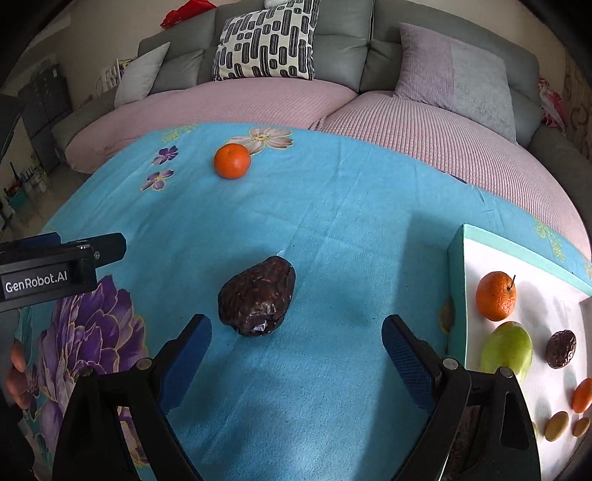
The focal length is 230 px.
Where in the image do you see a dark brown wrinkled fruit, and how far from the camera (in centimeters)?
(257,302), 10.5 centimeters

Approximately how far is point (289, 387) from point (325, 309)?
0.163ft

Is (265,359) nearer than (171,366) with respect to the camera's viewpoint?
No

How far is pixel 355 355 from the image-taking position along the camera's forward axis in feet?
0.37

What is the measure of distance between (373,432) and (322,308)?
0.256 feet

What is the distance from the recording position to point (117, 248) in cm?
11.4

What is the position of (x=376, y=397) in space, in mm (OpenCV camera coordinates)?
(43, 75, 96)

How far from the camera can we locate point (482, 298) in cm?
11.0

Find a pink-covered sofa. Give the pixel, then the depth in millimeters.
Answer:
[426, 130], 303 millimeters

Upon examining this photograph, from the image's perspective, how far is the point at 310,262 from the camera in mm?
150

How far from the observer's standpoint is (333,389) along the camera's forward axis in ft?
0.33

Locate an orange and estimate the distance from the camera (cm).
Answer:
(232, 160), 19.5 cm

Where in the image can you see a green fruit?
(506, 350)

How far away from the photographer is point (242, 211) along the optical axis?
18.1cm

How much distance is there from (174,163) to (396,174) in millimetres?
257

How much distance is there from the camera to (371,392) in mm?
98

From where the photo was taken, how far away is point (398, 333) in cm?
8.8

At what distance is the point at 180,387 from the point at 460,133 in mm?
521

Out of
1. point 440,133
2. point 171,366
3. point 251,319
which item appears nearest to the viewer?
point 171,366

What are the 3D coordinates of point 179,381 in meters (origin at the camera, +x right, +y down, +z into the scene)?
(-0.044, 0.048, 0.068)

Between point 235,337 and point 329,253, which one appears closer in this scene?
point 235,337
